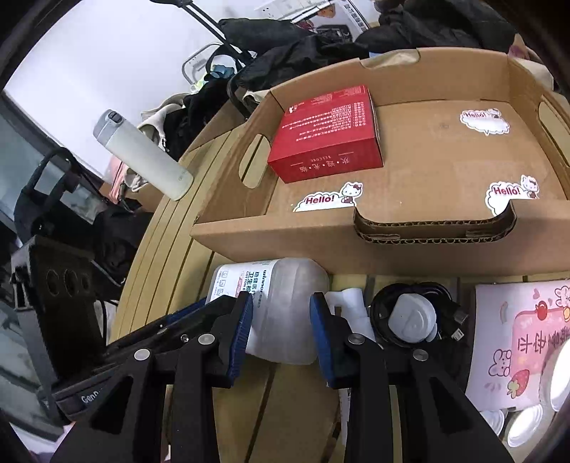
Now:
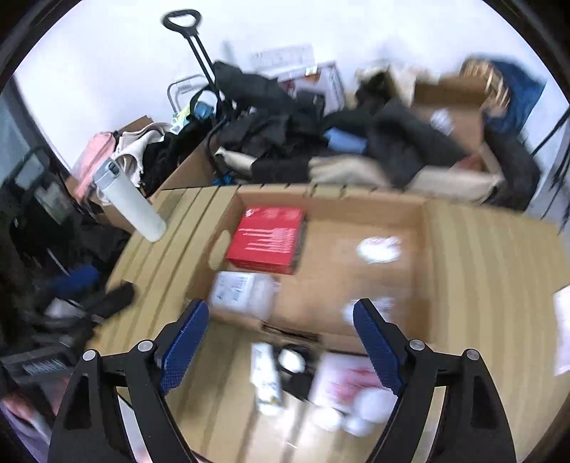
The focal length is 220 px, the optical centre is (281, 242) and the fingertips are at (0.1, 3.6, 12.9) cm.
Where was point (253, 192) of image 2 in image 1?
[290, 82]
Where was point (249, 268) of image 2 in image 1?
[307, 172]
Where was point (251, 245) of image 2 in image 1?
[303, 135]
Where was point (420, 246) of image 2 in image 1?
[526, 117]
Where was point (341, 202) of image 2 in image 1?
[415, 67]
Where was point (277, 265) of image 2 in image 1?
[352, 145]
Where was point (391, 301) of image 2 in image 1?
[531, 181]
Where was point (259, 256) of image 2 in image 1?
[319, 143]
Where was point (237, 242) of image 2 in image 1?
[281, 140]
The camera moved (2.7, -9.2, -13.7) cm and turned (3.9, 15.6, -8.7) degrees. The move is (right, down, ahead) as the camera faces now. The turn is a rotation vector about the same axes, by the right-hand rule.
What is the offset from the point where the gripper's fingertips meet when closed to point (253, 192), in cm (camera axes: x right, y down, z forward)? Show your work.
Match in image 1: (290, 82)
Lens distortion: too large to triangulate
Depth by eye ≈ 36.0 cm
Right of the camera = (x − centre x) × depth / focal length = (253 − 281) × 36.0 / 220 = -4.6 cm
Down from the camera = (y − centre y) × depth / focal length = (192 − 242) × 36.0 / 220 = -8.2 cm
From the fingertips = (right, down, depth) − fingertips = (-4.6, -8.2, 36.0) − (0.1, 3.6, 12.9) = (-4.7, -11.8, 23.1) cm
Between the fingers? no
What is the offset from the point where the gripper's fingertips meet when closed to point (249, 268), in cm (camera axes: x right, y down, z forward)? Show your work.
Match in image 1: (307, 172)
Lens distortion: small
Without the rotation = (307, 172) rotated by (-3.9, -15.6, 8.7) degrees = (256, 188)
Disparity in y = 188 − 268 = -80 px
Pixels from centre = 188 − 242 = -54 px
Depth = (focal length × move down − pixels from centre × move ahead) / disparity = (220 × (-9.2) − (-54) × (-13.7)) / (-80) = (-2024 − 739.8) / (-80) = -2763.8 / (-80) = 34.5 cm
Right of the camera = (x − centre x) × depth / focal length = (249 − 281) × 34.5 / 220 = -5.0 cm
Down from the camera = (y − centre y) × depth / focal length = (268 − 242) × 34.5 / 220 = 4.1 cm
From the fingertips = (right, down, depth) − fingertips = (-5.0, 4.1, 34.5) − (0.1, 3.6, 12.9) = (-5.1, 0.5, 21.6) cm
Between the fingers? no
